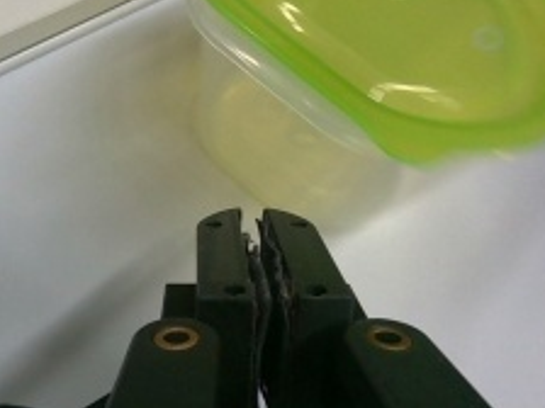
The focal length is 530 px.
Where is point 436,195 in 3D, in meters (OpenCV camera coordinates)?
(0.057, -0.003, 0.196)

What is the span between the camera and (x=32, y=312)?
0.407 ft

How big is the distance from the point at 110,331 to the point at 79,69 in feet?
0.305

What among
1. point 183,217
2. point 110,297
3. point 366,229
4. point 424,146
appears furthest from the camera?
point 366,229

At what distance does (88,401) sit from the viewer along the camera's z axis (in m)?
0.117

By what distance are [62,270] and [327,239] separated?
8.1 centimetres

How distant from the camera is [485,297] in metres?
0.177

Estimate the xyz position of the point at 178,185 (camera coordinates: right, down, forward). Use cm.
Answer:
(-2.9, -0.6, 16.1)

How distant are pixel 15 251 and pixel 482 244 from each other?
15.1 cm

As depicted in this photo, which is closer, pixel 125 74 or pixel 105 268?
pixel 105 268

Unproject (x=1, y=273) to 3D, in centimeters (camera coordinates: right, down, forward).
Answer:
(-7.0, 1.8, 12.7)

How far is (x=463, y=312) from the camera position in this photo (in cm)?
17.1

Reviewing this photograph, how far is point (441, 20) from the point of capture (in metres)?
0.162

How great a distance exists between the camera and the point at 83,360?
122 mm

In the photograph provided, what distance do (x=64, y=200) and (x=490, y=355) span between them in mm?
134

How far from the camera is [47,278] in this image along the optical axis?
130mm

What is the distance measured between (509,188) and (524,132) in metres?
0.095

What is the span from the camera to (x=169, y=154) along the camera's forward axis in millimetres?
166

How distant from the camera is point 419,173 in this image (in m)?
0.200

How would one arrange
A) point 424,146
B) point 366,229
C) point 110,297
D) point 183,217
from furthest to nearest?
point 366,229 → point 183,217 → point 110,297 → point 424,146

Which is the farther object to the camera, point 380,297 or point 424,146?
point 380,297

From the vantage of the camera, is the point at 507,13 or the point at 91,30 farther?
the point at 91,30

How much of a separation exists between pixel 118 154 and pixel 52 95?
0.030 meters
